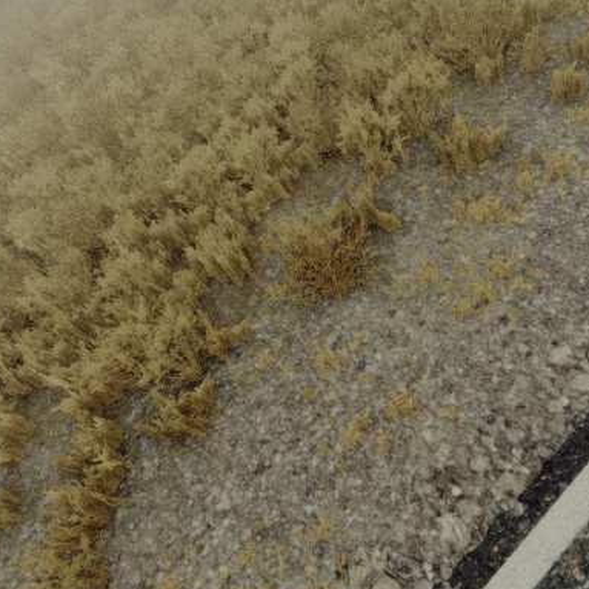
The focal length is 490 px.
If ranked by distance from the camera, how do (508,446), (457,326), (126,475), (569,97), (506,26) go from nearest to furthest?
(508,446) → (457,326) → (126,475) → (569,97) → (506,26)

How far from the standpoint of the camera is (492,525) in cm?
266

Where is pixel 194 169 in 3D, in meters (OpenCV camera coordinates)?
(-1.02, -1.32, 5.31)

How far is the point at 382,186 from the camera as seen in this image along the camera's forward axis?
4.69 metres

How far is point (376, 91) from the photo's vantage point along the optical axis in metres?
5.53

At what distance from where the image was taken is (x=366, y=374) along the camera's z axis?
3486 mm

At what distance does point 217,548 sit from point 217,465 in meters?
0.54

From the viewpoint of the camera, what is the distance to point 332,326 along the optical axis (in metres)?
3.93

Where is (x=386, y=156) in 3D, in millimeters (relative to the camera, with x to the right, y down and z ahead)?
(922, -1361, 4723)

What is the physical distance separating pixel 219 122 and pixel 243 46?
2.17 m

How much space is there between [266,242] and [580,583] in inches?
138

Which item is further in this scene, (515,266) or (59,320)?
(59,320)

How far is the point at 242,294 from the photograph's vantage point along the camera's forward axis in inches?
178

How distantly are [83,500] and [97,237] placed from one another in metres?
3.36

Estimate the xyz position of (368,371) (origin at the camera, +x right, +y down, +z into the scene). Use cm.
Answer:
(55, 56, 357)

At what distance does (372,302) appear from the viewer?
12.9 feet

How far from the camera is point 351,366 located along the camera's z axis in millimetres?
3648

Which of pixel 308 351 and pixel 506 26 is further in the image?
pixel 506 26

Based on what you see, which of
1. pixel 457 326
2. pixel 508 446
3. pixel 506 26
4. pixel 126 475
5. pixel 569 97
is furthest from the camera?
pixel 506 26

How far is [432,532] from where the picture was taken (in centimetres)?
276

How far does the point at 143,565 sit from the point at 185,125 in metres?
5.12

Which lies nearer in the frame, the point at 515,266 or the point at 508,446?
the point at 508,446

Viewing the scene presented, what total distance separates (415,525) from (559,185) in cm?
293
